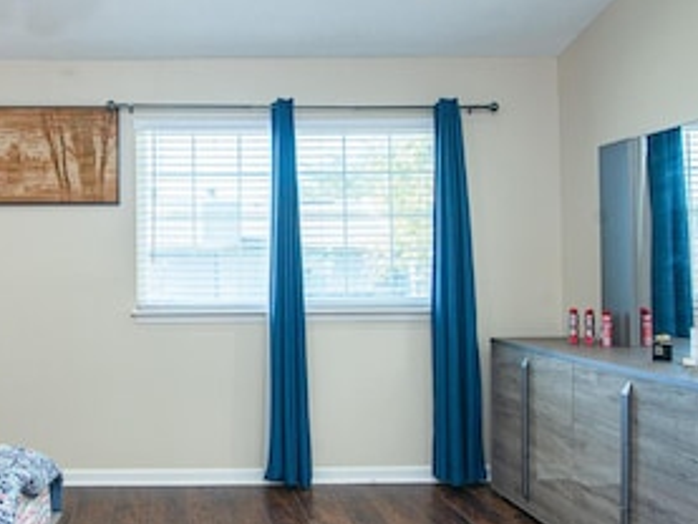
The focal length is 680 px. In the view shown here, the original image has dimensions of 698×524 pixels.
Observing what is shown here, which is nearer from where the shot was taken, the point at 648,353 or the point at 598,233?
the point at 648,353

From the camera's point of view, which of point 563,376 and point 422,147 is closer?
point 563,376

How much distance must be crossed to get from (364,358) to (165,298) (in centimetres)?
122

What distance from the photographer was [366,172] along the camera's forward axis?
421 centimetres

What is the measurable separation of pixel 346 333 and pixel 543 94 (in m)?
1.84

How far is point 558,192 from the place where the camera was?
178 inches

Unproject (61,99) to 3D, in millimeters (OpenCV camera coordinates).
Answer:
(-1658, -950, 3700)

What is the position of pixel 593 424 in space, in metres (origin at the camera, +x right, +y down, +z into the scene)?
(0.99, 0.70, 3.29)

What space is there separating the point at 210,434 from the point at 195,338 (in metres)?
0.56

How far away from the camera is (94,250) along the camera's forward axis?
3.73m

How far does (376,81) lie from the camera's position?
422 cm

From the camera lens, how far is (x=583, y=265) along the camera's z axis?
4.28 m

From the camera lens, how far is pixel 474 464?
415cm

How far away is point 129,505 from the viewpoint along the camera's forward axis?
11.3 feet

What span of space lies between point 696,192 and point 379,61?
1748mm

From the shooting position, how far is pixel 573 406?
3446 millimetres

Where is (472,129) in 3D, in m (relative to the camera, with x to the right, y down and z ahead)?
(0.66, -0.78, 4.37)

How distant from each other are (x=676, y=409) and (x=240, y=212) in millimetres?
2268

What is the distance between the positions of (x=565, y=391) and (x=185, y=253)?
2053mm

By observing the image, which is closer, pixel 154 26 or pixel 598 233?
pixel 154 26

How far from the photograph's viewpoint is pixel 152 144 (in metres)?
3.86
